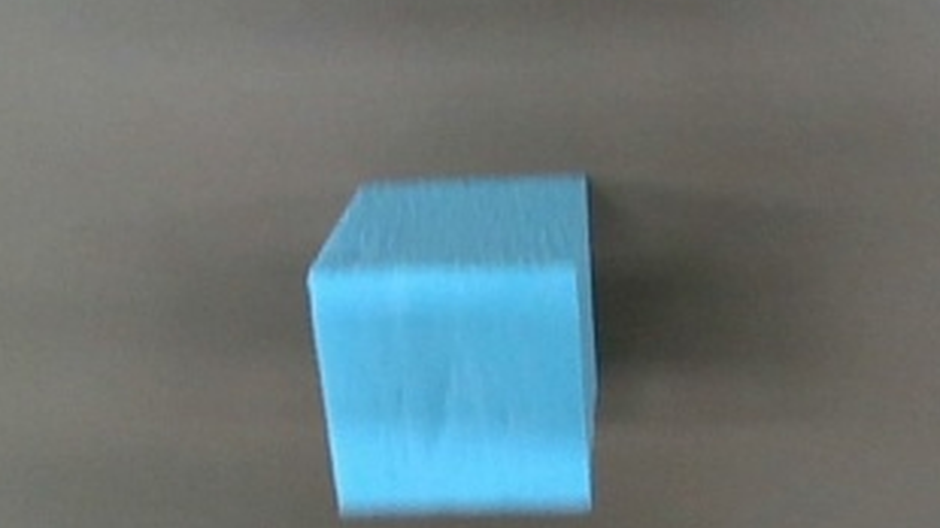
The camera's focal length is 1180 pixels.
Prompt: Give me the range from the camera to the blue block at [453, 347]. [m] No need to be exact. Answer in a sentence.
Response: Measured from the camera, the blue block at [453, 347] is 0.26 m away.

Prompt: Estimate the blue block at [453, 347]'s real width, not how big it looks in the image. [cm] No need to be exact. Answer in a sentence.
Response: A grasp on the blue block at [453, 347] requires a jaw opening of about 6 cm.

